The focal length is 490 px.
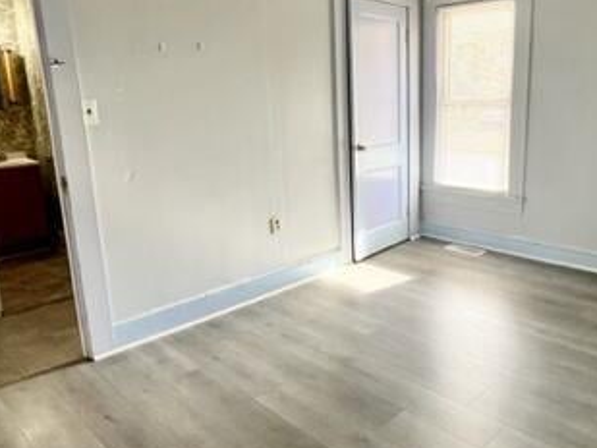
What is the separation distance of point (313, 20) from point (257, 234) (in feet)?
5.10

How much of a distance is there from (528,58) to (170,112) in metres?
2.56

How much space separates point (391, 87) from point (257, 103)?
129cm

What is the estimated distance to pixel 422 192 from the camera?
449 cm

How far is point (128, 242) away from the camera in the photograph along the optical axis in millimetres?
2943

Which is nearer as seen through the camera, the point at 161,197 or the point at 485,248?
the point at 161,197

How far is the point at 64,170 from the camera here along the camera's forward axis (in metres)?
2.68

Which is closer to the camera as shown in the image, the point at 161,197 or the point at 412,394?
the point at 412,394

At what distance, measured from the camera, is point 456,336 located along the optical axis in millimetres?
2686

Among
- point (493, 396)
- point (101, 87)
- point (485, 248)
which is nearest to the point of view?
point (493, 396)

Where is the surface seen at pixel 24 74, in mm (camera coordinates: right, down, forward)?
(-2434, -1403, 5016)

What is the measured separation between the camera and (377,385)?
2.36 m

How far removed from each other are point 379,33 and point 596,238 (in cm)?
231

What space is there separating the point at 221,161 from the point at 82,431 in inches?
62.9

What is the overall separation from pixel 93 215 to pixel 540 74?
3.09 m

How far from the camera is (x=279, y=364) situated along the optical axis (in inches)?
105

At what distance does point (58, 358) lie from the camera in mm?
3001

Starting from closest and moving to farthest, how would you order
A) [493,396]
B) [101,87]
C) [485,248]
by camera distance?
[493,396]
[101,87]
[485,248]

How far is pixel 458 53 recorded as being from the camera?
3969 mm

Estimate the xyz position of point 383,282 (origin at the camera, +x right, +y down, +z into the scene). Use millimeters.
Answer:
(656, 425, 3578)

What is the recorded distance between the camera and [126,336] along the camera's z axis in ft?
9.87

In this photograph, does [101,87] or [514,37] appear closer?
[101,87]

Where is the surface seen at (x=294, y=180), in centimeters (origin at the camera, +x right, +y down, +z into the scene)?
(1, -32, 359)
